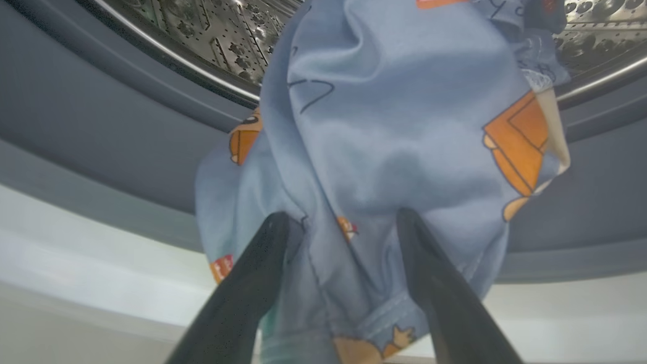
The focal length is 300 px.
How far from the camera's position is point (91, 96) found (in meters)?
0.124

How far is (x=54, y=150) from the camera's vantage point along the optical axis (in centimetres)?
10.8

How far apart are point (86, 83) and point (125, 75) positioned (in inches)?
0.67

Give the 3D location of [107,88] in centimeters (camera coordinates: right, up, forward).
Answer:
(-9.0, 3.9, 13.0)

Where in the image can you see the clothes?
[388,134]

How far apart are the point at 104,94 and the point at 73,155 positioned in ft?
0.105

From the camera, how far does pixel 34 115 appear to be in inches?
4.19

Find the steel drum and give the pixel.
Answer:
[202, 16]

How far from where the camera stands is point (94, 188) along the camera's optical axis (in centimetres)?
11.1

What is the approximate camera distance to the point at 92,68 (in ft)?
0.423

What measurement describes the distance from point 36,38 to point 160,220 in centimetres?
8.3

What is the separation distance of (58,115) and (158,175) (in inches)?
1.54

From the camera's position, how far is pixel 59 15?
123mm

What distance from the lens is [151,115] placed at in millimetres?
138

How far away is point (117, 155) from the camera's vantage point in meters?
0.120

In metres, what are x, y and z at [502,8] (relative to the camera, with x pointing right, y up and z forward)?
(0.058, 0.056, 0.089)

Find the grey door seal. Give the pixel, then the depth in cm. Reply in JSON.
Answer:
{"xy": [67, 104], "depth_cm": 11.6}
